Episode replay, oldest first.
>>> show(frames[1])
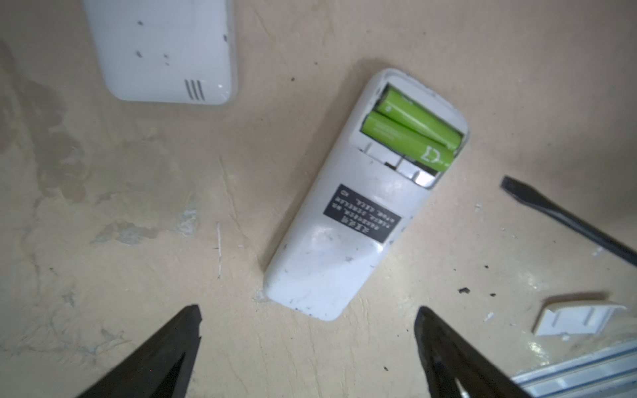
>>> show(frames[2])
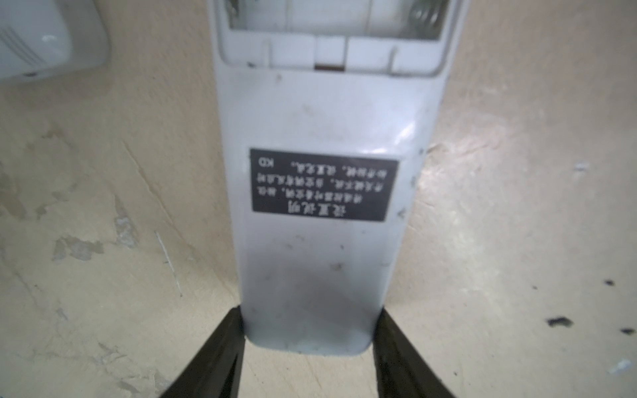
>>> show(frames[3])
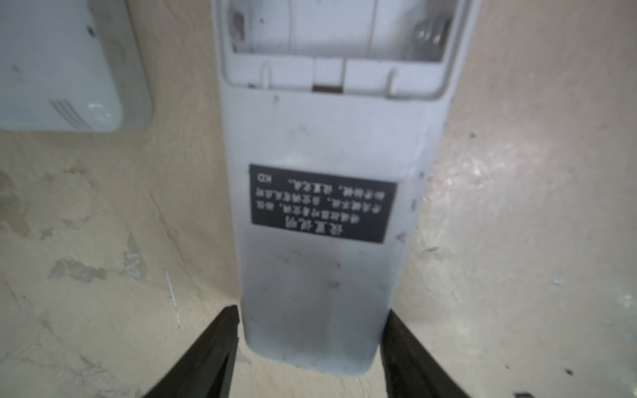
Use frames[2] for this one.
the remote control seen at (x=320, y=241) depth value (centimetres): 6.6
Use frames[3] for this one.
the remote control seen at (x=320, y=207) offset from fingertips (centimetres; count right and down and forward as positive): 0.5, -5.8, -1.1
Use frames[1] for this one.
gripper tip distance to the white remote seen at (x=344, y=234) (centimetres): 4.5
